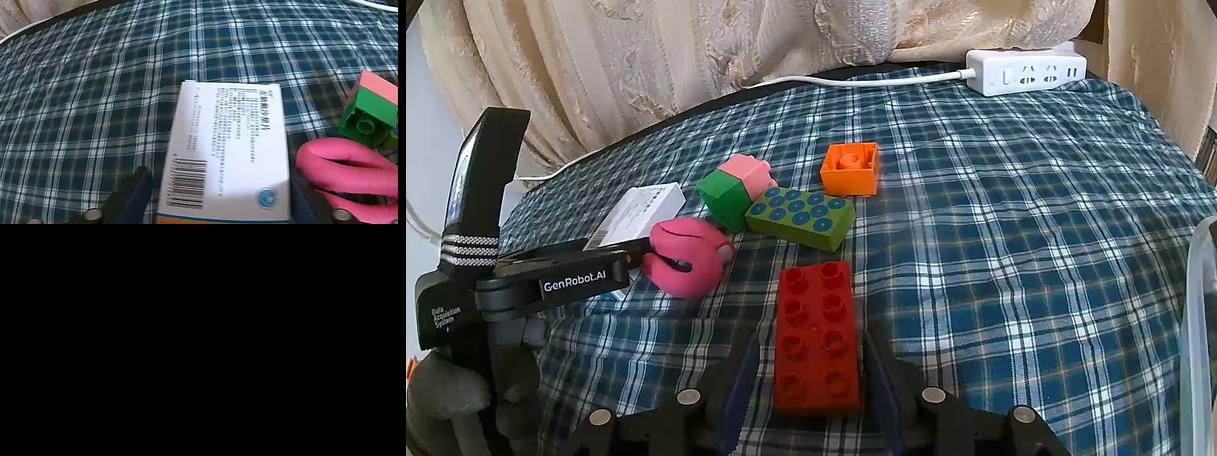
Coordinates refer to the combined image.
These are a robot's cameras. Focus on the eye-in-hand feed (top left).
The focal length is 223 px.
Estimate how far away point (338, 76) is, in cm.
16.6
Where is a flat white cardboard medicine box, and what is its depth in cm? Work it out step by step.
Pixel: (225, 172)
Edges: (164, 167), (289, 172)
Size in pixels = √((289 - 164)² + (172 - 167)²) = 125 px
True size ≈ 6.4 cm
Distance from the camera = focal length · true size / size in pixels = 223 · 6.4 / 125 = 11.4 cm
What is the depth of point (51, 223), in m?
0.107
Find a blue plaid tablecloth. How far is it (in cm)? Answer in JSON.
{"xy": [72, 126], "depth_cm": 15.3}
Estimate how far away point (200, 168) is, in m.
0.109
